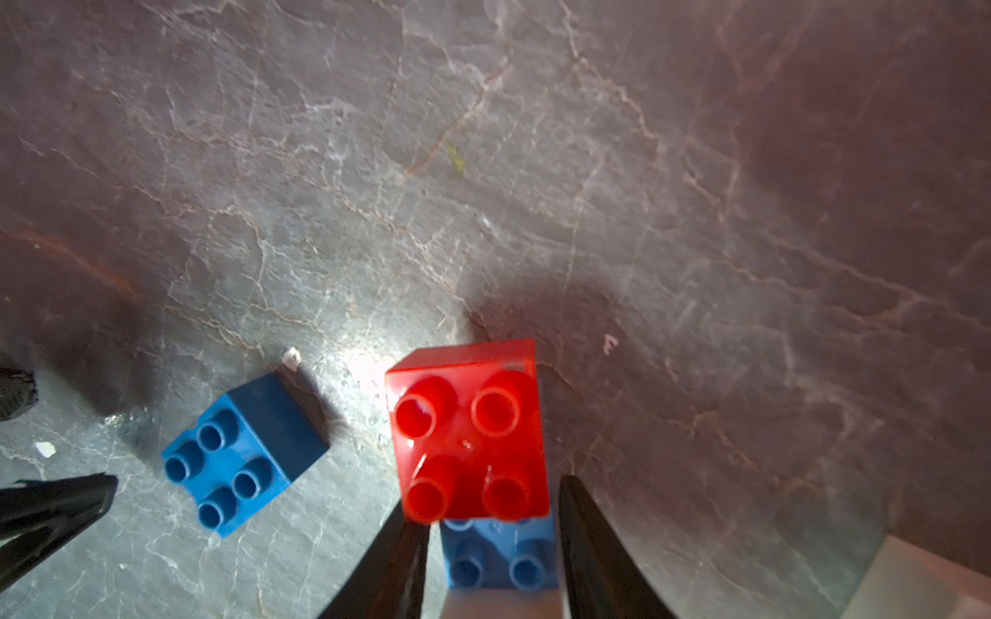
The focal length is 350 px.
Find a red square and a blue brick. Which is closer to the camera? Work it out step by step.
Red square: at (462, 401), depth ≈ 7.3 cm
Blue brick: at (252, 443), depth ≈ 10.1 cm
Depths: 7.3 < 10.1
Closer: red square
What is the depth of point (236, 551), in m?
0.130
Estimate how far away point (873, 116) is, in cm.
8.8
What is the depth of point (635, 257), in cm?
10.0
